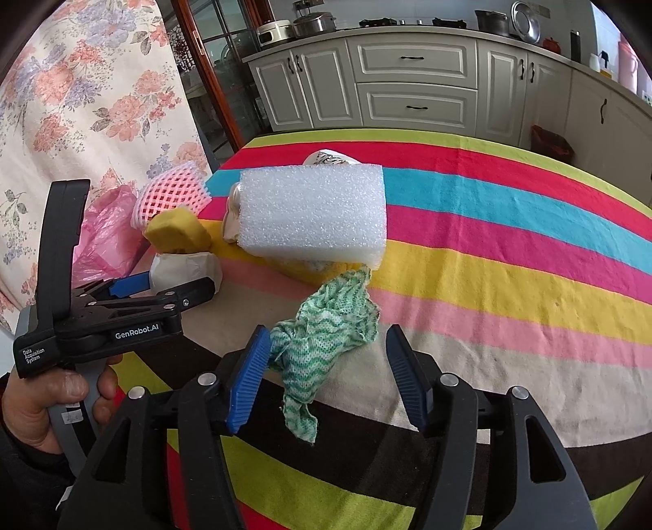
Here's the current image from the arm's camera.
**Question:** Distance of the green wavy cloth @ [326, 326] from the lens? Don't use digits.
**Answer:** Thirteen centimetres

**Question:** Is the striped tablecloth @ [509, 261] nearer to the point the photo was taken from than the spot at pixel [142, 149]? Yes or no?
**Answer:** Yes

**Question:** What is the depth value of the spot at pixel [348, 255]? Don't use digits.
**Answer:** Fourteen centimetres

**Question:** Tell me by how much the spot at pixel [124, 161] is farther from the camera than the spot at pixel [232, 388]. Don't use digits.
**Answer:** Thirty-one centimetres

